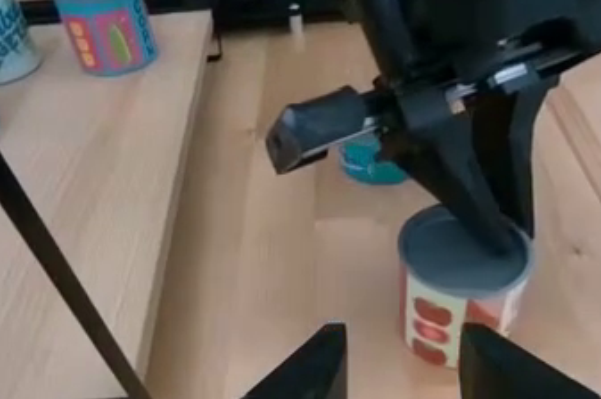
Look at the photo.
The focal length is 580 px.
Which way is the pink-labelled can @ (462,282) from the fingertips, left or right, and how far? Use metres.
right: 0.041
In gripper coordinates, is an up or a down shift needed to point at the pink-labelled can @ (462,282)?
down
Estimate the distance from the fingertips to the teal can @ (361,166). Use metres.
0.301
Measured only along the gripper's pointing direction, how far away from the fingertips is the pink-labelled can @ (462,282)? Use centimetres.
14.1
